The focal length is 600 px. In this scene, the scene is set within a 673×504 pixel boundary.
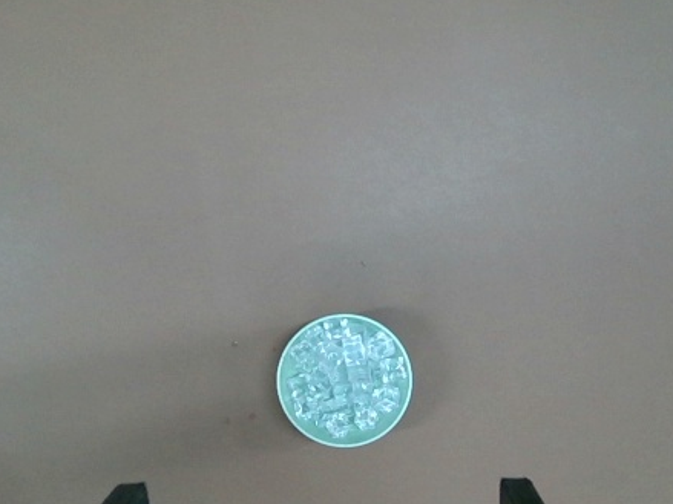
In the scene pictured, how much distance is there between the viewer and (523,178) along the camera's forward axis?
62.3cm

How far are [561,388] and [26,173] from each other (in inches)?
24.27

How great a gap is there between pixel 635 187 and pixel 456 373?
0.276 meters

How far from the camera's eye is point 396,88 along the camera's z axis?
626mm

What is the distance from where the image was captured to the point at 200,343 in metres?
0.641

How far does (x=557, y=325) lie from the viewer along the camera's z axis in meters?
0.625

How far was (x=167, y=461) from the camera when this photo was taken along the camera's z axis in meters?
0.646

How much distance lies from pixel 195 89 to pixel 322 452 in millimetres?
410

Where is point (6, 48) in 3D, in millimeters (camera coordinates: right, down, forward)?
(-344, -213, 641)

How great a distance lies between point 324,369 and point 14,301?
0.342 metres

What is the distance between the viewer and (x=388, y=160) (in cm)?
62.8

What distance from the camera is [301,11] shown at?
0.628 meters

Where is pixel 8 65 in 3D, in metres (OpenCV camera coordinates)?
(-0.343, -0.195, 0.641)

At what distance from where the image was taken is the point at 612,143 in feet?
2.029

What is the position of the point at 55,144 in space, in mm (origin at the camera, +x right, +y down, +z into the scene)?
(-295, -113, 641)

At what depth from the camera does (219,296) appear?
639 mm

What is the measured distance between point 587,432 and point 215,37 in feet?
1.907

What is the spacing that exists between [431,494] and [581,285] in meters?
0.280
